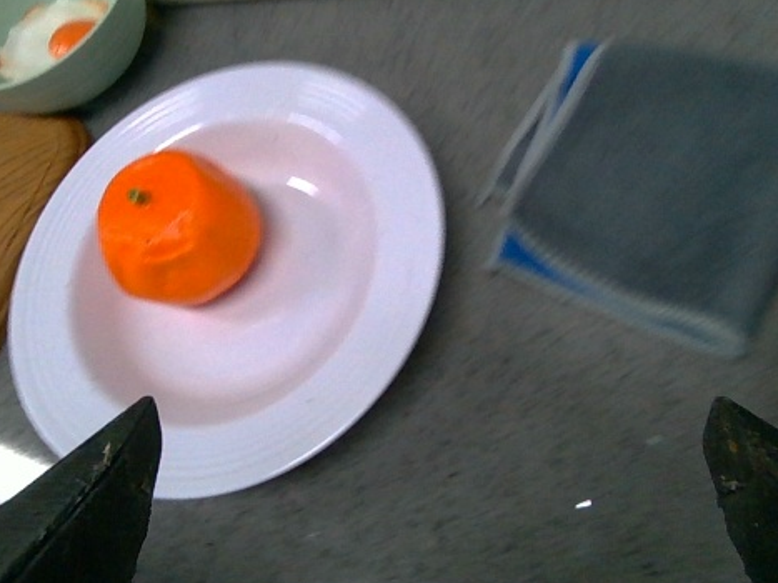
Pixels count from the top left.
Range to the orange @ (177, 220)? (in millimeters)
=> 297
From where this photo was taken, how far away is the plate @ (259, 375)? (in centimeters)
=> 31.0
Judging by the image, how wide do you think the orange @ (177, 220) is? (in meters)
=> 0.075
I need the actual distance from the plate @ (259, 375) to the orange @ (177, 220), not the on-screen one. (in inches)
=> 3.2
